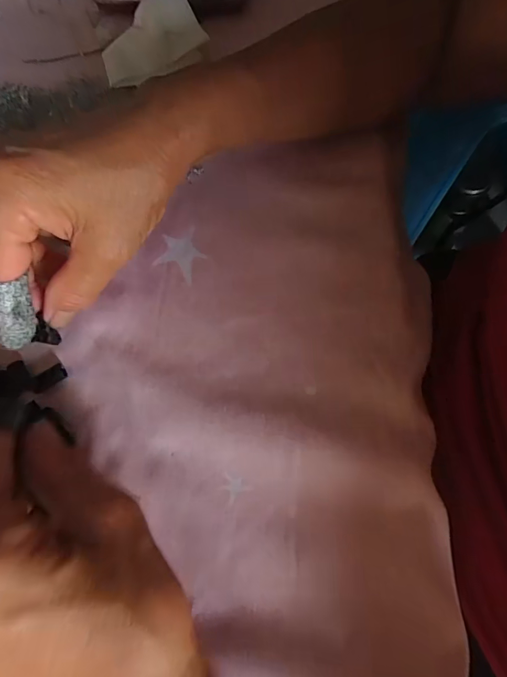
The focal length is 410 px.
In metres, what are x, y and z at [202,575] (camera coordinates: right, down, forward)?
(-0.024, 0.108, 0.205)

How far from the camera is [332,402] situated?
22.0 cm

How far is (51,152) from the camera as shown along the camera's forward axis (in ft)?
0.559

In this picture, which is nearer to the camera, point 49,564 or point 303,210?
point 49,564

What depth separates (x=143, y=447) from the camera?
0.221 metres

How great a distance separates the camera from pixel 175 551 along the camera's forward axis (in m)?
0.208

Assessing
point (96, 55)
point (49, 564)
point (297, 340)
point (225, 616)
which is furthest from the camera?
point (96, 55)

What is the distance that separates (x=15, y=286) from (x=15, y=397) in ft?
0.221

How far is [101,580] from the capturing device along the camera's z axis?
0.143 metres

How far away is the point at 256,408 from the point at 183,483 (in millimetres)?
52

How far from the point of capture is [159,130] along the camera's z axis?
0.609 feet

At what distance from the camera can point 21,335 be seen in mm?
212

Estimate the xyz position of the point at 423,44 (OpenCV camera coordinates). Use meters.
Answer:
(0.112, -0.194, 0.255)

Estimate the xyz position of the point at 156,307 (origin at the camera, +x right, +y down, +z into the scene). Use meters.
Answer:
(-0.057, -0.019, 0.243)

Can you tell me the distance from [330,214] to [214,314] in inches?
3.80

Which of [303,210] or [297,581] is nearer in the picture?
[297,581]

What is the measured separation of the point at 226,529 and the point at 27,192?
17.8 cm

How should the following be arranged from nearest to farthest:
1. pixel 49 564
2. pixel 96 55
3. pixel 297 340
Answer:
pixel 49 564
pixel 297 340
pixel 96 55

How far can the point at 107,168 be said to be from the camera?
178 mm

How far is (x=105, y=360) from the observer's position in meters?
0.234

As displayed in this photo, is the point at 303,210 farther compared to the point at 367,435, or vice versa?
the point at 303,210

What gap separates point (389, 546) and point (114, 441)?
0.143 m
